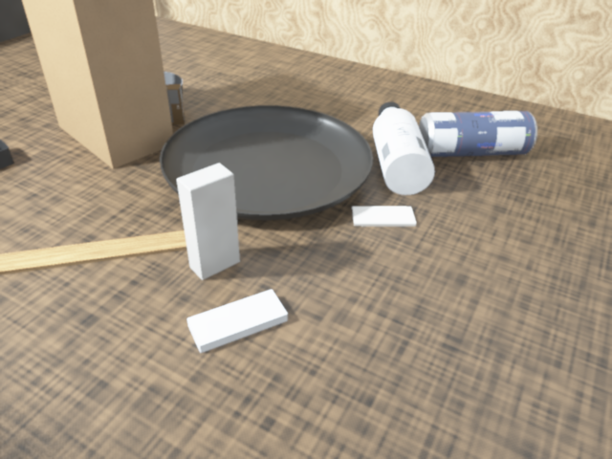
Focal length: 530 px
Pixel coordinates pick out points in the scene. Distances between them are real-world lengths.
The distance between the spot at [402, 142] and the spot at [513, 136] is 6.0 inches.
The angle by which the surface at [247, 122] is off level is 23°.
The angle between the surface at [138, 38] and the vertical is 0°.
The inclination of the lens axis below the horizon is 39°.
